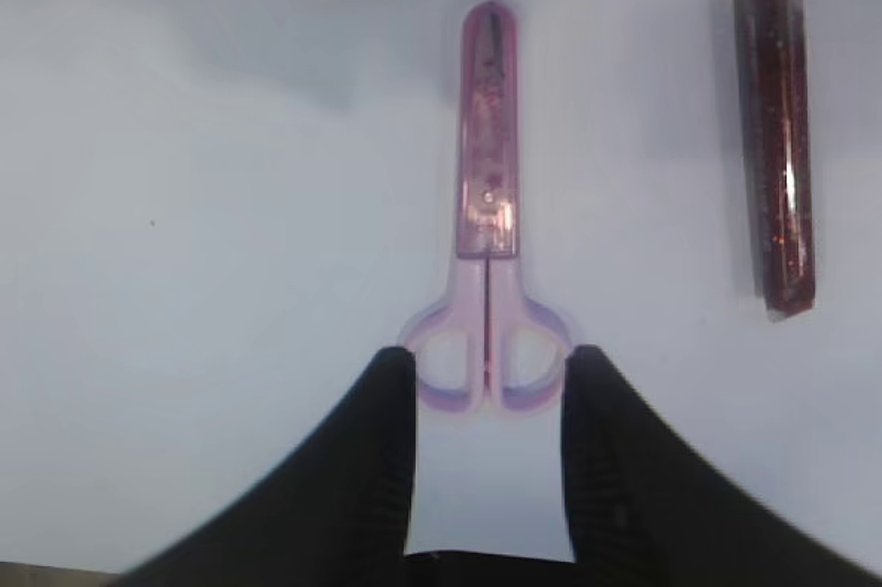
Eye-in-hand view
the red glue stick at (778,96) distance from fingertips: 0.120 metres.
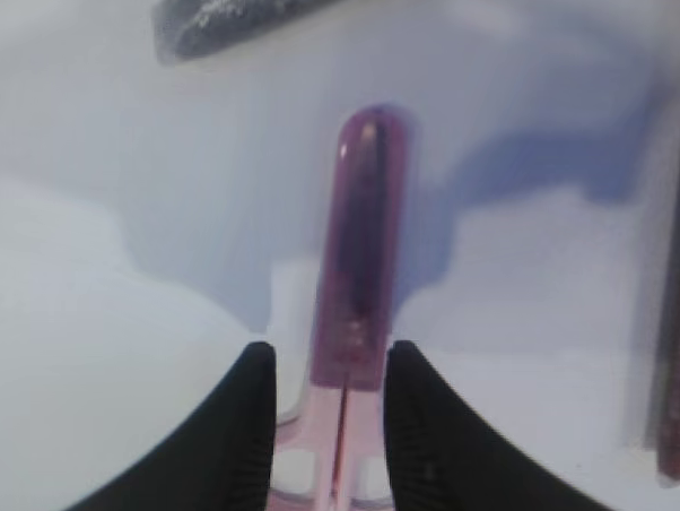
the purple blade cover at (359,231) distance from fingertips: 0.034 metres.
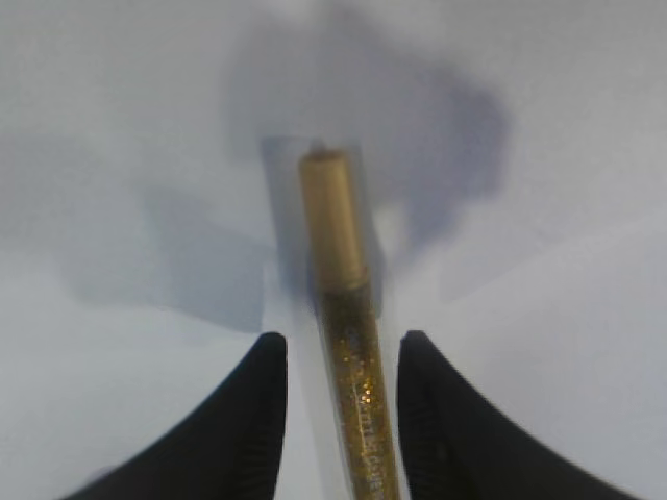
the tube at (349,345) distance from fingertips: 0.008 metres.
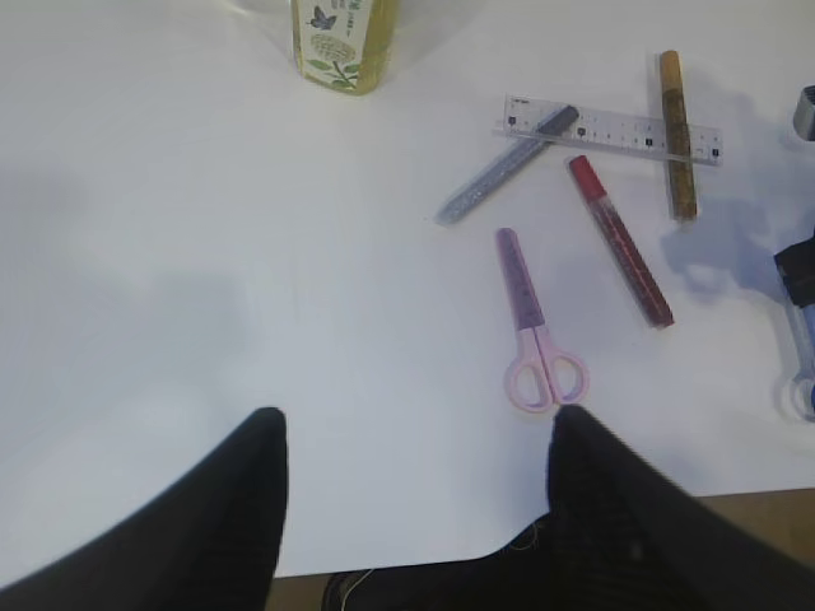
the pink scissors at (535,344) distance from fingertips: 0.296 metres.
